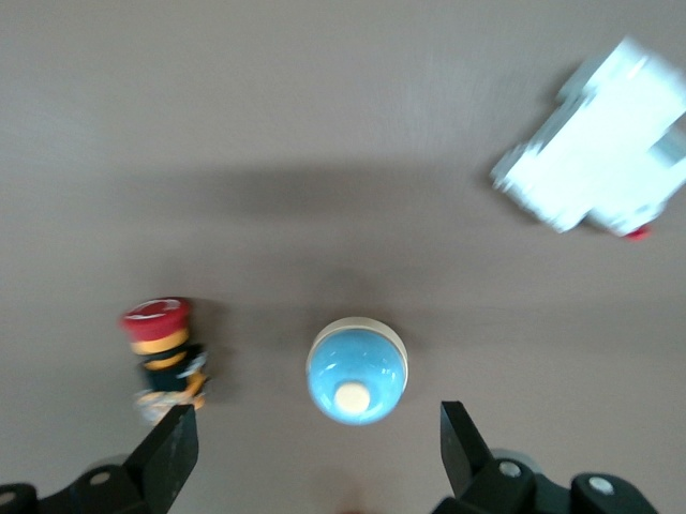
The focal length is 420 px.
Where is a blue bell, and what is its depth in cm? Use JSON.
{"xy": [358, 369], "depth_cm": 23.4}
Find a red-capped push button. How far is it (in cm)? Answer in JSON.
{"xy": [164, 360], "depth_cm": 25.7}
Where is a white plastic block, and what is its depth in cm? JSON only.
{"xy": [600, 171], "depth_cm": 19.2}
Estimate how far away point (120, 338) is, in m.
0.287
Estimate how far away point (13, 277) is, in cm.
28.4
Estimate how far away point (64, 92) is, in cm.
24.6
